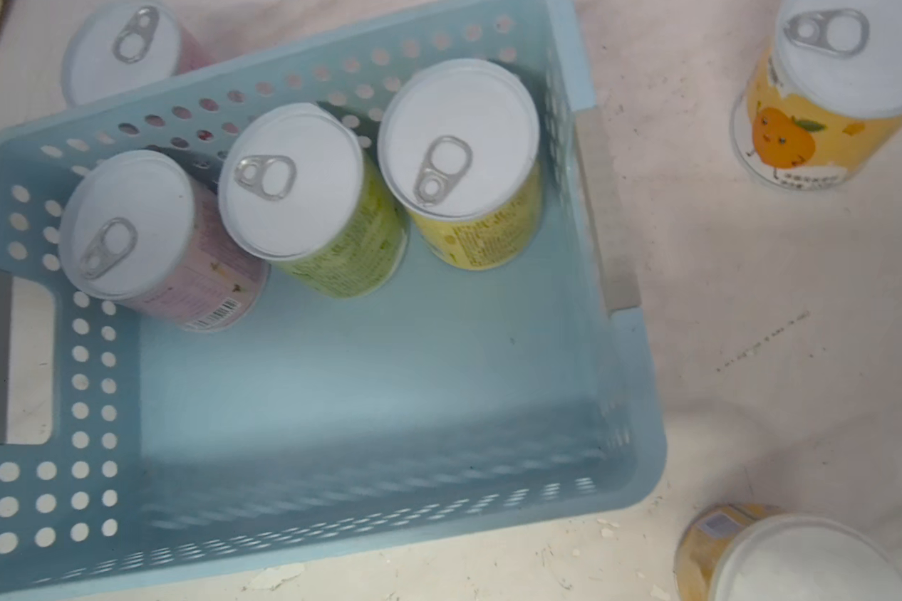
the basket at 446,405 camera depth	10.4in
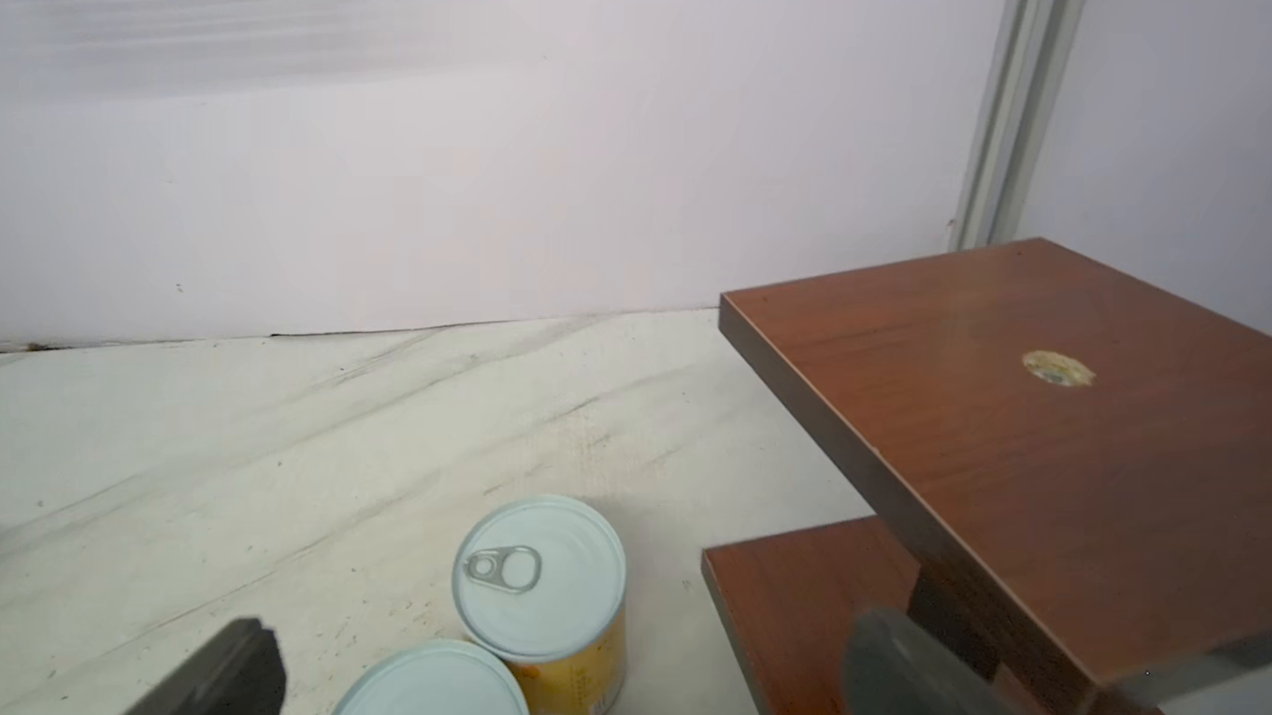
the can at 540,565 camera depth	10.3in
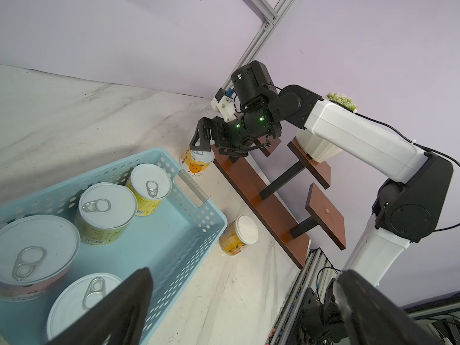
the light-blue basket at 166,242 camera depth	15.2in
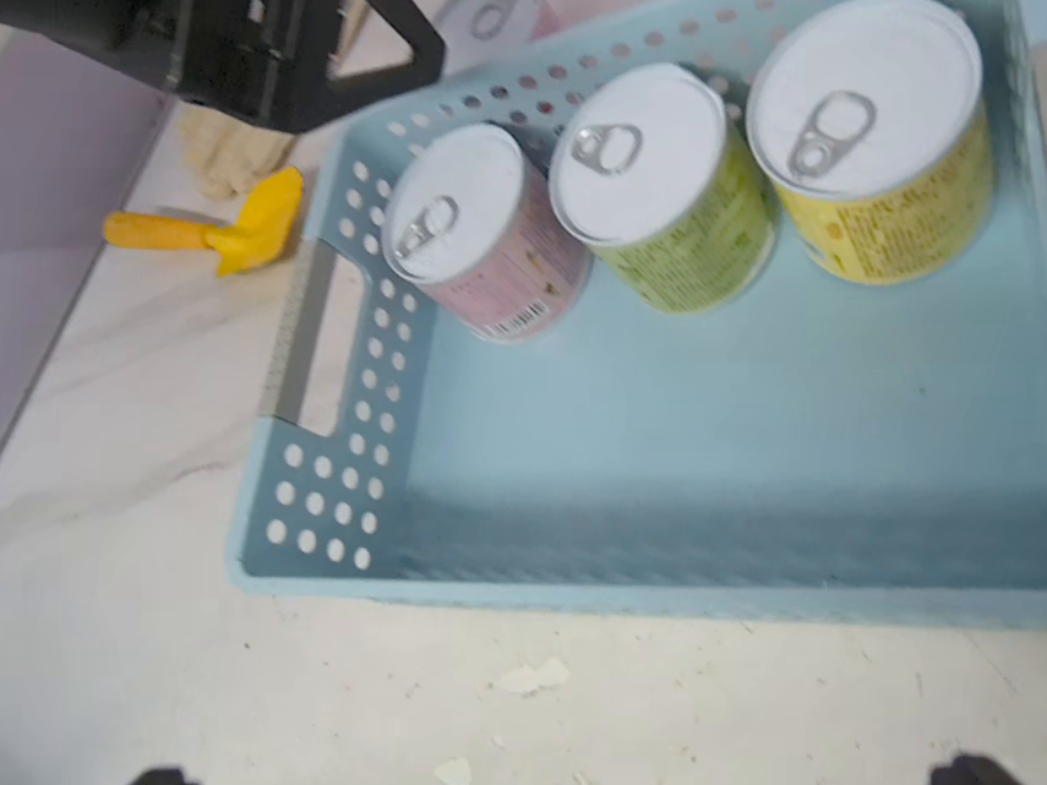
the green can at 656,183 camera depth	12.1in
